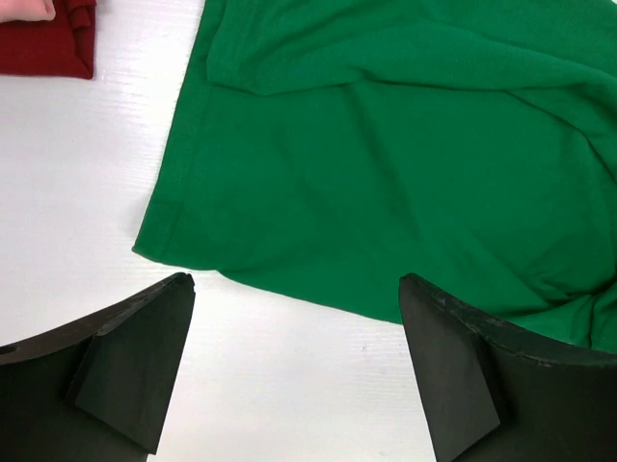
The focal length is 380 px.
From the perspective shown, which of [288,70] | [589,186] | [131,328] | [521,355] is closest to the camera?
[521,355]

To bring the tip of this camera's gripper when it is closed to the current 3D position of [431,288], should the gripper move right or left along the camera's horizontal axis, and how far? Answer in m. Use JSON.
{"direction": "right", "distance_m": 0.044}

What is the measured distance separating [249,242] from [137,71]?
0.14m

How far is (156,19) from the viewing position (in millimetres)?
235

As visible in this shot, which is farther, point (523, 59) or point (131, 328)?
point (523, 59)

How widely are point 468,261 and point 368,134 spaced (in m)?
0.12

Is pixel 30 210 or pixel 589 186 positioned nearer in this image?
pixel 30 210

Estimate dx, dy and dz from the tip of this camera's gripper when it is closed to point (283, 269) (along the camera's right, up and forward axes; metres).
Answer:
(-0.015, -0.009, 0.136)

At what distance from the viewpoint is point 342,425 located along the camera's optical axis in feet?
1.11

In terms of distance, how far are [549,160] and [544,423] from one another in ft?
0.90

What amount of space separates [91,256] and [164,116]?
4.59 inches

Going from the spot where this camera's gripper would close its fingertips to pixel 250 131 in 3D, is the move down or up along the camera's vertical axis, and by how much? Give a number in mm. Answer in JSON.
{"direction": "up", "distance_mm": 88}

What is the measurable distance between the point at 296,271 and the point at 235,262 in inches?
1.81

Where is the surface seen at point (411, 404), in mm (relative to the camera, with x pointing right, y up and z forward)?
(90, -152, 338)

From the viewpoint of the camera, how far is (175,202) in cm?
26.4

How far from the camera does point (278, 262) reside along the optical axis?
28.3 cm

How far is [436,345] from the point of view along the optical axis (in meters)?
0.11

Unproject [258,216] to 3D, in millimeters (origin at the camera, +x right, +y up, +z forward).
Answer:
(-38, 15, 273)

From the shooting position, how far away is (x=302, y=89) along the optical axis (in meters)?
0.25

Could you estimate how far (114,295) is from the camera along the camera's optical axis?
0.28m

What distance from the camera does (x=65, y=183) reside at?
259mm

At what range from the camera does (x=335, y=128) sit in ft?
0.86

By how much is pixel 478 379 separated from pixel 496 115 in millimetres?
242

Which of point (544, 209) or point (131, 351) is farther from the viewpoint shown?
point (544, 209)

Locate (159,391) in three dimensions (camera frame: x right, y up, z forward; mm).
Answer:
(-47, -48, 116)

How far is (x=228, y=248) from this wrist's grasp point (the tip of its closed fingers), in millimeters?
138

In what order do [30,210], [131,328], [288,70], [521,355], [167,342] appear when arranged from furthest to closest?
[30,210]
[288,70]
[167,342]
[131,328]
[521,355]
